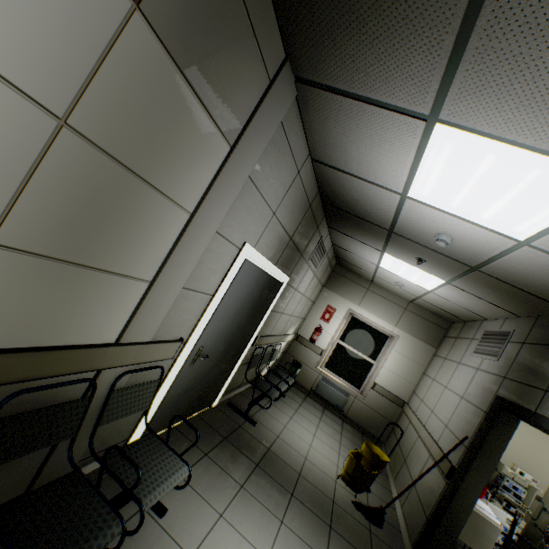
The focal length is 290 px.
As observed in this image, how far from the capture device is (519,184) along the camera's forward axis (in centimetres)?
178

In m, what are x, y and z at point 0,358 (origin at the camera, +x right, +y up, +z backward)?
(-1.13, -0.35, -1.20)

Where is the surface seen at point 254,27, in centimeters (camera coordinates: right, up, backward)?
(-11, 132, -154)

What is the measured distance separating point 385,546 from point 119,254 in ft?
14.2

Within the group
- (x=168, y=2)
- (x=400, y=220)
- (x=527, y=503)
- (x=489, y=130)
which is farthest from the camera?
(x=527, y=503)

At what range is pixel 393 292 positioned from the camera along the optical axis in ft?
22.8

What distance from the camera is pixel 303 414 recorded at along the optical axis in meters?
5.89

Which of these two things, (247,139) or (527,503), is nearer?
(247,139)

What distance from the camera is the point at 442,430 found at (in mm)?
4312

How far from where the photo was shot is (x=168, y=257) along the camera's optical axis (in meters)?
1.81

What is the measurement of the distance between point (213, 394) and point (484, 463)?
3.32 meters

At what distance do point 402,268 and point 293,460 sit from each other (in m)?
3.36

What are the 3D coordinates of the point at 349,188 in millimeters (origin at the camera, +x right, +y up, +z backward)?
(810, 926, -3099)

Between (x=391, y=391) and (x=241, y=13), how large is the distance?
734 cm

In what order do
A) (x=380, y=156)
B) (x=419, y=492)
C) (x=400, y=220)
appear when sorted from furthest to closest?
1. (x=419, y=492)
2. (x=400, y=220)
3. (x=380, y=156)

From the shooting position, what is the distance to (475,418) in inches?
144

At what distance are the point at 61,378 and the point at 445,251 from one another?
11.9 ft

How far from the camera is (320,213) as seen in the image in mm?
4224

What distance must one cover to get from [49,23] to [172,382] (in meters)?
2.61

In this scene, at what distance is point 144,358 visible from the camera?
208cm

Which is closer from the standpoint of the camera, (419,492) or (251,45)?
(251,45)

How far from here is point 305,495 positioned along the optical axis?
11.3 ft

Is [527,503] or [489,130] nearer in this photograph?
[489,130]
